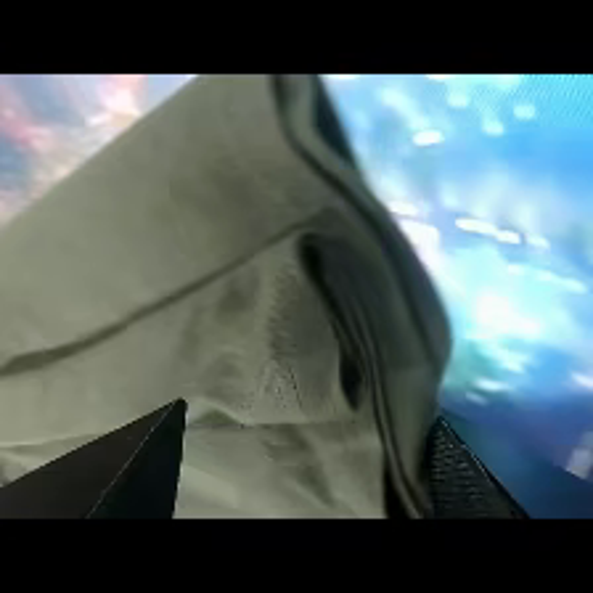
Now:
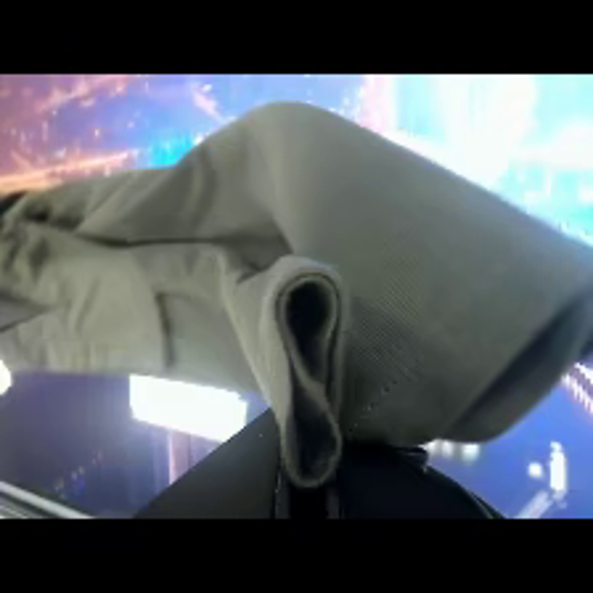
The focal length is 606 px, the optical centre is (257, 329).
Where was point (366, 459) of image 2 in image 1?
on the gripper
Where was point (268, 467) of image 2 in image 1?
on the gripper
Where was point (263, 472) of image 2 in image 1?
on the gripper
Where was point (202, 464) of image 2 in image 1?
on the gripper
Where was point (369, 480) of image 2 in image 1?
on the gripper
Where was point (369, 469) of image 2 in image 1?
on the gripper
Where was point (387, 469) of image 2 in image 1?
on the gripper
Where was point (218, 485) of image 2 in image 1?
on the gripper
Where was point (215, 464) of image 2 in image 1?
on the gripper
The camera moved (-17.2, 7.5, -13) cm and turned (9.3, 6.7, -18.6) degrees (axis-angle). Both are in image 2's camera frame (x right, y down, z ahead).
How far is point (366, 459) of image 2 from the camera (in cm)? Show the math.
Match in image 1: it moves with the camera, so can't triangulate
Estimated depth: about 12.5 cm
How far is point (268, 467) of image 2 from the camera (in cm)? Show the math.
Match in image 1: it moves with the camera, so can't triangulate
Estimated depth: about 12.1 cm
